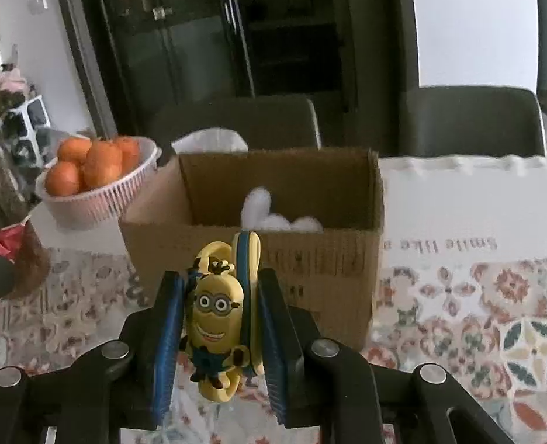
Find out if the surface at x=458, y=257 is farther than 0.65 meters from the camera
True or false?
False
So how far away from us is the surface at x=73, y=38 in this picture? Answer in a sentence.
The camera is 1.375 meters from the surface at x=73, y=38.
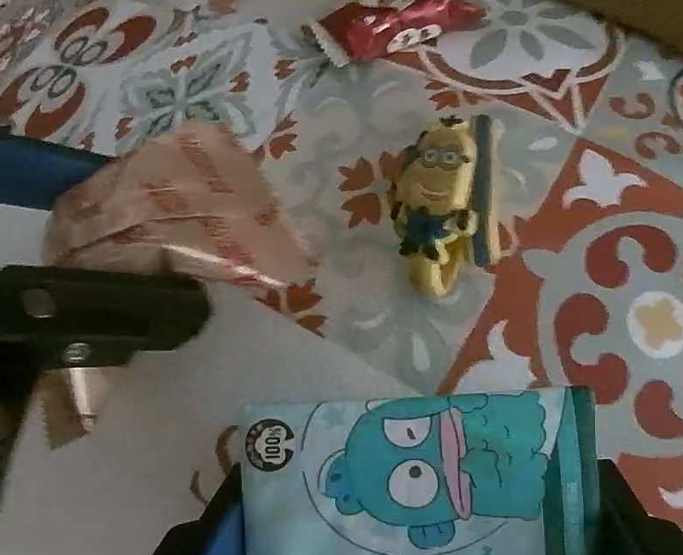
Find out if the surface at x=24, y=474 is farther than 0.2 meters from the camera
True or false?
False
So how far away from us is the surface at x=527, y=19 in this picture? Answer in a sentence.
The camera is 0.190 meters from the surface at x=527, y=19.
